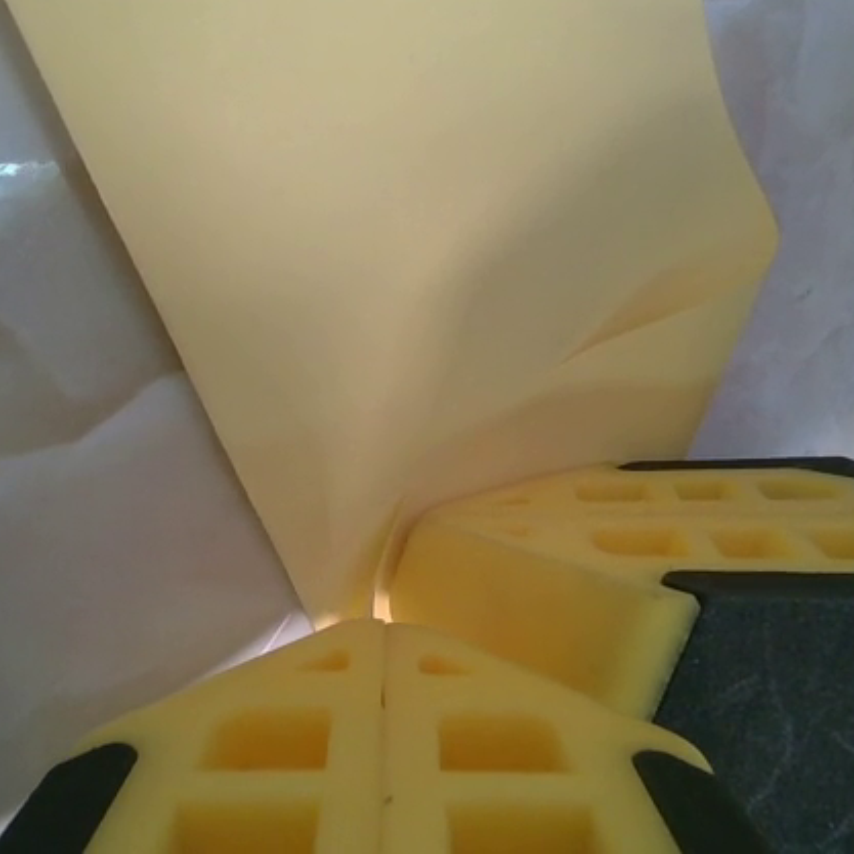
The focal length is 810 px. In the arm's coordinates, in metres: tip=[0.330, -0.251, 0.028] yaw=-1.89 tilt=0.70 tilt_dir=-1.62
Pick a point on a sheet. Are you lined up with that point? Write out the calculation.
Sheet: pixel (394, 220)
Where the gripper would land if lowered straight down: (322, 613)
Error right in the picture ≈ 0.010 m
Error up in the picture ≈ 0.050 m
Picture right, in the arm's axes = (cos(yaw), sin(yaw)) = (cos(-1.89), sin(-1.89)) = (-0.314, -0.949)
Picture up, in the arm's axes = (-sin(yaw), cos(yaw)) = (0.949, -0.314)
Move = error right × picture right + error up × picture up = 0.010 × (-0.314, -0.949) + 0.050 × (0.949, -0.314) = (0.044, -0.025) m
New position = tip + move = (0.330, -0.251) + (0.044, -0.025) = (0.374, -0.276) m
Length of the move = √(0.044² + (-0.025)²) = 0.051 m
Lined up (within 0.02 m)? 0.051 ≥ 0.02, so no
